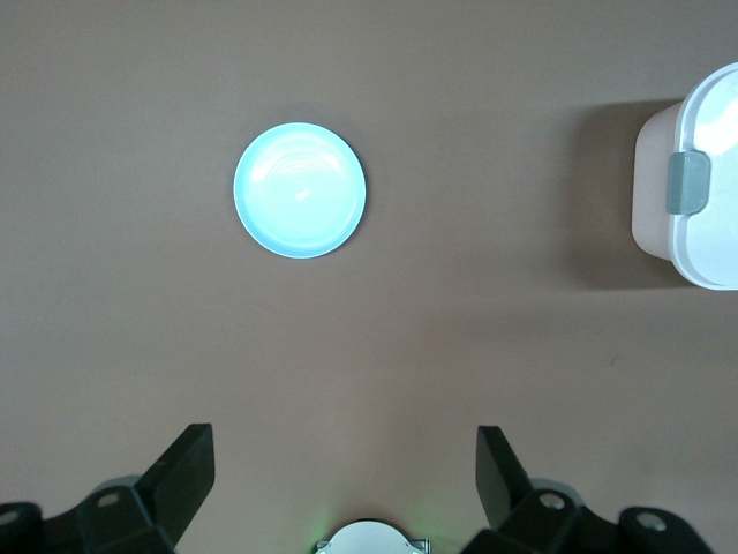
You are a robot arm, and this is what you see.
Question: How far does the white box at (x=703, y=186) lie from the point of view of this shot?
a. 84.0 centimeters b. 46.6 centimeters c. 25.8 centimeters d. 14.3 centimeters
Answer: b

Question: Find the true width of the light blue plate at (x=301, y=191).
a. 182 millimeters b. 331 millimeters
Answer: a

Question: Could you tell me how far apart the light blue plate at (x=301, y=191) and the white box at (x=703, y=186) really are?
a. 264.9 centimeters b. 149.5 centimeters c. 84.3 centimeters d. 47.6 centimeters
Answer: d

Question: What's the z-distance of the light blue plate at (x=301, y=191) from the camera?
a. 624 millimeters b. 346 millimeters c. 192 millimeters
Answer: a

